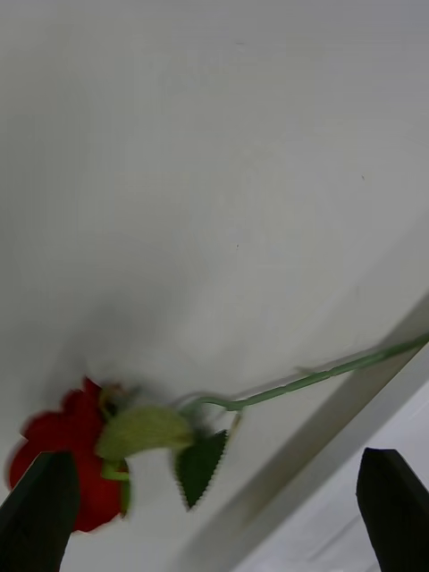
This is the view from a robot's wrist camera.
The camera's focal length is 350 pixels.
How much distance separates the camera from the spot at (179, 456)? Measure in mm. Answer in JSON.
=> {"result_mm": 233}
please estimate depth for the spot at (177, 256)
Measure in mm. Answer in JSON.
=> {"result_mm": 229}
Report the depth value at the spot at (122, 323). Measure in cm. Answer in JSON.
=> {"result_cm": 24}
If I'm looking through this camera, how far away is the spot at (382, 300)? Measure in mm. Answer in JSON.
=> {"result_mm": 238}
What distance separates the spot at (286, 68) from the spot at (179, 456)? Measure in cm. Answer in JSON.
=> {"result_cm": 25}
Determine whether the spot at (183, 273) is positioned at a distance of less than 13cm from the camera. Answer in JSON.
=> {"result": false}
